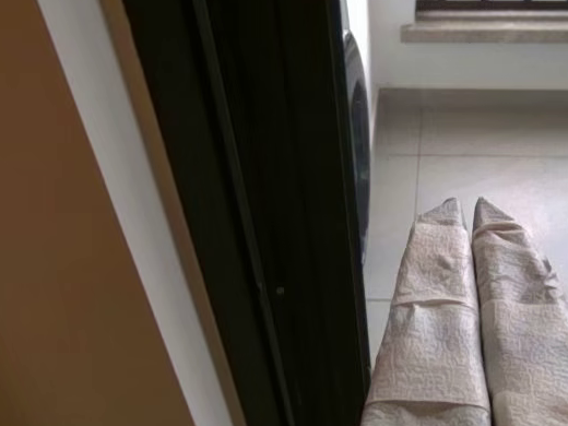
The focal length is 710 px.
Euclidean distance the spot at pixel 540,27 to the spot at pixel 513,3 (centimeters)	11
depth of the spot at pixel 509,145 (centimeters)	183
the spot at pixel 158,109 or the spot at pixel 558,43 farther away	spot at pixel 558,43
